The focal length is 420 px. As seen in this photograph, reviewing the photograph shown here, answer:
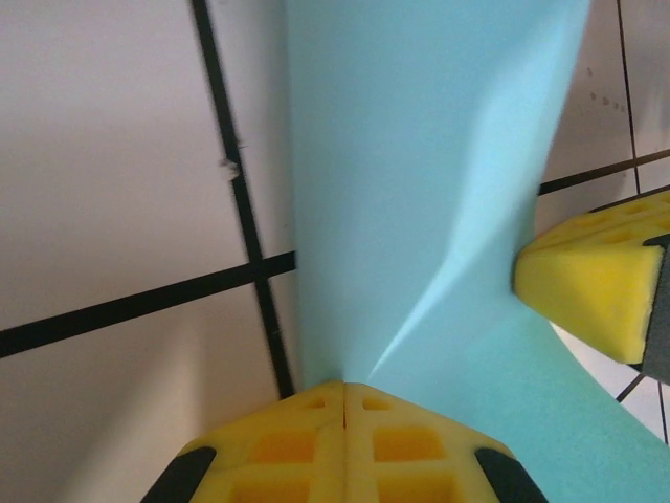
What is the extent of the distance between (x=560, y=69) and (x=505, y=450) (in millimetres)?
149

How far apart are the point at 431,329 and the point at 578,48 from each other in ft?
0.448

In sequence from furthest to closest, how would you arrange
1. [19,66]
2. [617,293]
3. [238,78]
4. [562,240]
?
[562,240], [617,293], [238,78], [19,66]

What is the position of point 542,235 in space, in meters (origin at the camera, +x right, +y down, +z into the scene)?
(0.075, -0.007, 0.148)

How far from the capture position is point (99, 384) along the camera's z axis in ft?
0.226

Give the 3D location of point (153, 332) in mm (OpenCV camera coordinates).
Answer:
(-32, 14, 74)

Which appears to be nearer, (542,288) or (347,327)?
(347,327)

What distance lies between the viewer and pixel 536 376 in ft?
0.413

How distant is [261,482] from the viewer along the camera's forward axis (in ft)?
0.193

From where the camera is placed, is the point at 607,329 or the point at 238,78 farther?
the point at 607,329

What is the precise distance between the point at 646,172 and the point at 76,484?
0.827ft

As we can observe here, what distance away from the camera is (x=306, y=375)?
0.301 ft

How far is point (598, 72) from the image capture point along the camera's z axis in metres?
0.174

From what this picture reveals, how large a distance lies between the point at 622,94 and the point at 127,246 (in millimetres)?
217

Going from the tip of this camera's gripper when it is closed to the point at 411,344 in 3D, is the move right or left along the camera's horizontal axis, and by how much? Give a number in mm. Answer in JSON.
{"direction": "right", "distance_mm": 19}

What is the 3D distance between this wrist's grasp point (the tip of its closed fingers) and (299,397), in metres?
0.015

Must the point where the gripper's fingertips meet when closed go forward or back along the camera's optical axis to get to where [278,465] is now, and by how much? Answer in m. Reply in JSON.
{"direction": "back", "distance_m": 0.034}

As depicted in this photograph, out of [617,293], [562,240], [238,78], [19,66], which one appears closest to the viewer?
[19,66]

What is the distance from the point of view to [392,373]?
10.3 cm

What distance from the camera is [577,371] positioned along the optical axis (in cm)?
13.2

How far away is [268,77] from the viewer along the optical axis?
8.7 centimetres

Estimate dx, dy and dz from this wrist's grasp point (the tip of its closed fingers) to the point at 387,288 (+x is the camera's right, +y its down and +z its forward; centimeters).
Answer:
(1.2, -2.6, 0.8)

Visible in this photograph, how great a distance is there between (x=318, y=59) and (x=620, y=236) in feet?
0.322

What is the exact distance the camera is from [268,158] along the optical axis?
0.087m

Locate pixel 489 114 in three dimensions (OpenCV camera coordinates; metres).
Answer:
(0.048, -0.043, 0.126)

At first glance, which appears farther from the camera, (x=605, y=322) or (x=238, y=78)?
(x=605, y=322)

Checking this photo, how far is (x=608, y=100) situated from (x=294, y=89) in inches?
6.33
